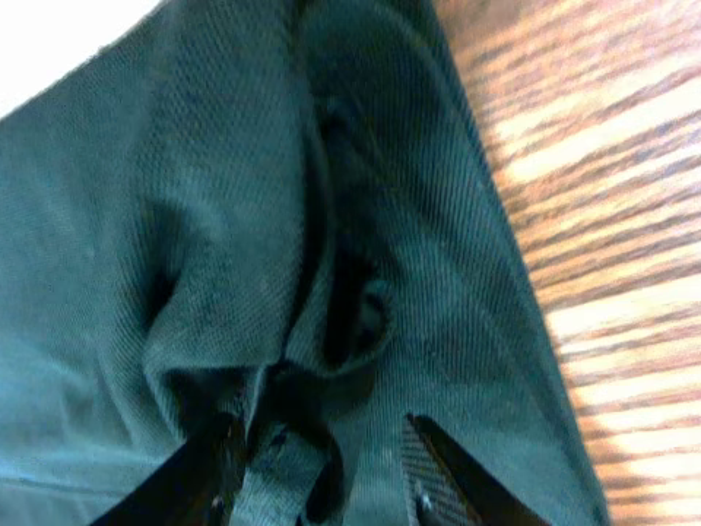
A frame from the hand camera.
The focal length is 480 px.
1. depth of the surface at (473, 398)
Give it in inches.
Around 4.1 in.
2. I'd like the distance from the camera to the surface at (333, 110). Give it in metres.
That's 0.083 m.
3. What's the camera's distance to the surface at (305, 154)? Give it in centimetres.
Roughly 8.5 cm.
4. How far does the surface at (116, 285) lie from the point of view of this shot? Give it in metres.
Around 0.109 m.
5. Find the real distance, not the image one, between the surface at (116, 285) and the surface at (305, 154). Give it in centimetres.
approx 5.9 cm
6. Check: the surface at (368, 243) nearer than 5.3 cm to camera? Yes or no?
no
